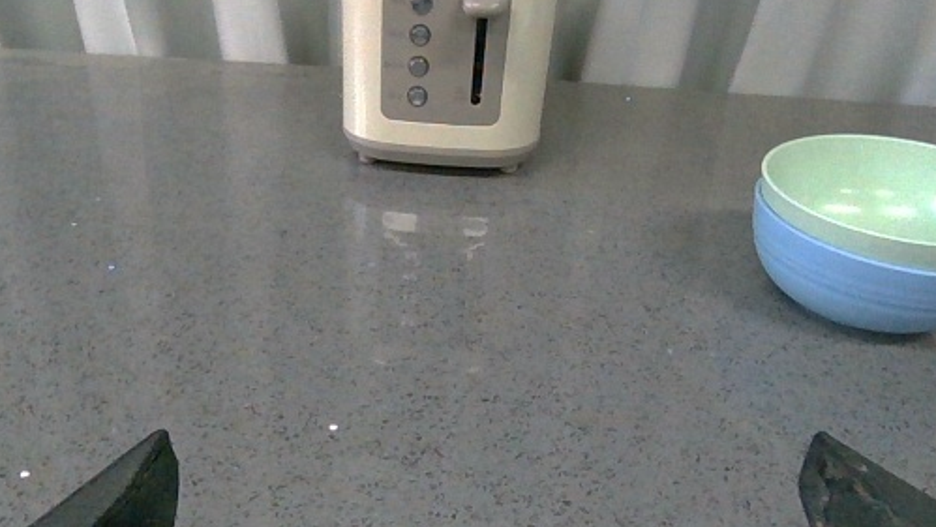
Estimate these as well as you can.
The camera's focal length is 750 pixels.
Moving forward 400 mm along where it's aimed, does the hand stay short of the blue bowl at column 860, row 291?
No
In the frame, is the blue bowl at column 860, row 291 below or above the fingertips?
The blue bowl at column 860, row 291 appears above the fingertips in the frame.
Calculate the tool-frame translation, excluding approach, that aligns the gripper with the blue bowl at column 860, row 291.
To center the blue bowl at column 860, row 291 on the tool axis, the gripper moves 0.216 m to the right and 0.113 m down.
